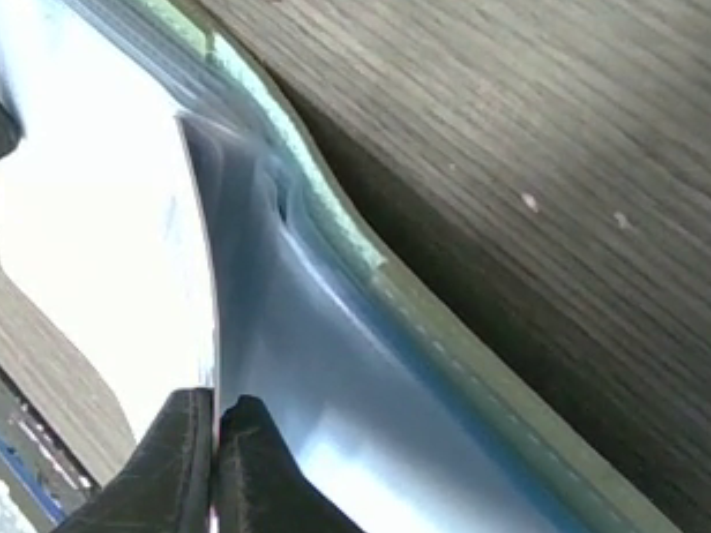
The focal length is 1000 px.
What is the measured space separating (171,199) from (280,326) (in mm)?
29

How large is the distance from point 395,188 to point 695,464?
49mm

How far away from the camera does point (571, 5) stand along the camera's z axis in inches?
3.88

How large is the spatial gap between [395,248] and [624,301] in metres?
0.035

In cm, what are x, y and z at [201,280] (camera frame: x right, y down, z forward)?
(-2.4, 0.2, 15.5)

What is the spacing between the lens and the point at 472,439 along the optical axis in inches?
5.42

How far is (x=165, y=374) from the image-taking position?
193mm

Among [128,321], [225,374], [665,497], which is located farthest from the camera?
[128,321]

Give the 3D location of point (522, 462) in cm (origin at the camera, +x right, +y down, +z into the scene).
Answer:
(2.2, 2.6, 13.6)

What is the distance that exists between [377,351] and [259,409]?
20 millimetres

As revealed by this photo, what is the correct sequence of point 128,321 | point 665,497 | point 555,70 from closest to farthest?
point 555,70
point 665,497
point 128,321

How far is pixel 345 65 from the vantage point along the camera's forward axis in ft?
0.414

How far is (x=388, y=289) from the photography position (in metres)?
0.136

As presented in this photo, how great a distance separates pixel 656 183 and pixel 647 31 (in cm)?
1.5

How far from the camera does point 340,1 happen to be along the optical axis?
0.397 ft

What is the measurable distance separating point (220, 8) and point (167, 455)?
64 millimetres

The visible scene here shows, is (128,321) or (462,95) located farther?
(128,321)

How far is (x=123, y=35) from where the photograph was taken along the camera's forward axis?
15.1cm

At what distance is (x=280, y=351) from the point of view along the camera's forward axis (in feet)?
0.501

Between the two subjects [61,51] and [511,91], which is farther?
[61,51]

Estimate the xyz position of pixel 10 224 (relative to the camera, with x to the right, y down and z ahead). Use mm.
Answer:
(-75, -9, 209)

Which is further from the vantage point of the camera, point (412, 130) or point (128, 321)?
point (128, 321)

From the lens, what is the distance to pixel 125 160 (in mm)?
164
